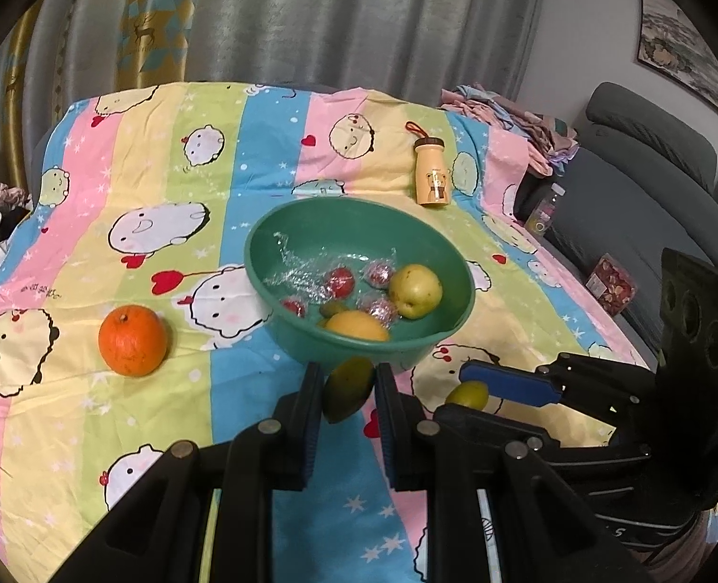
closest between the small olive-green oval fruit near (x=348, y=390) and the round orange tangerine near (x=132, y=340) = the small olive-green oval fruit
closest between the round green plastic basin near (x=276, y=236) and the point at (x=230, y=241) = the round green plastic basin near (x=276, y=236)
closest between the yellow-orange fruit near (x=357, y=326) and the pale yellow-green apple near (x=416, y=290) = the yellow-orange fruit
closest between the point at (x=267, y=159) and the point at (x=446, y=357) = the point at (x=446, y=357)
